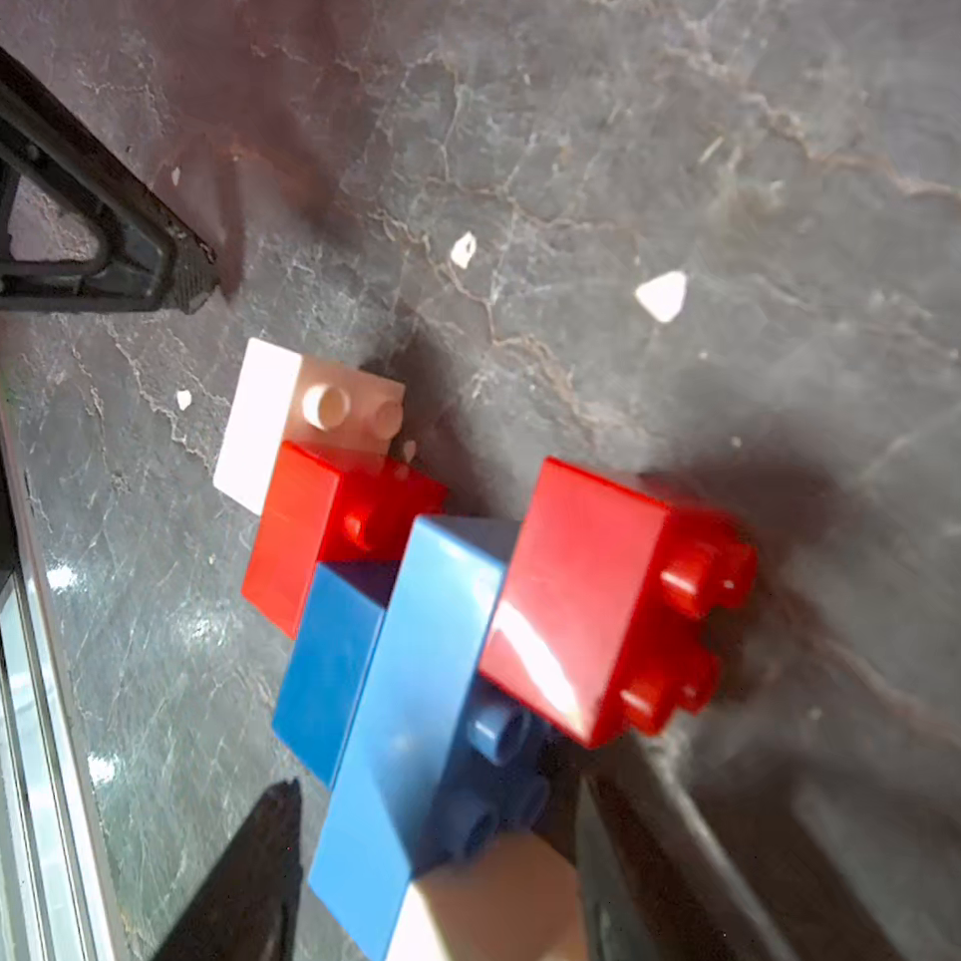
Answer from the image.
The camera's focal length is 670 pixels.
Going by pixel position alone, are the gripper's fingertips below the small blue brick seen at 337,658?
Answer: Yes.
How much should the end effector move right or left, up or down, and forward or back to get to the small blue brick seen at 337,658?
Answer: In the end effector's own frame, reaching the small blue brick seen at 337,658 takes a move of 1.7 centimetres left, 0.4 centimetres up and 2.8 centimetres forward.
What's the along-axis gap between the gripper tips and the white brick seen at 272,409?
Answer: To be level with the white brick seen at 272,409, the gripper must still advance 6.3 centimetres.
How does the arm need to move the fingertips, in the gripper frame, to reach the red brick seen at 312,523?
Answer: From the current fingertip position, the red brick seen at 312,523 is reached by moving 2.3 centimetres left, 1.9 centimetres up and 4.5 centimetres forward.
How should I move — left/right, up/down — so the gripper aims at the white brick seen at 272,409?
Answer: The gripper is lined up with the white brick seen at 272,409 once it moves 3.3 centimetres left and 3.3 centimetres up.
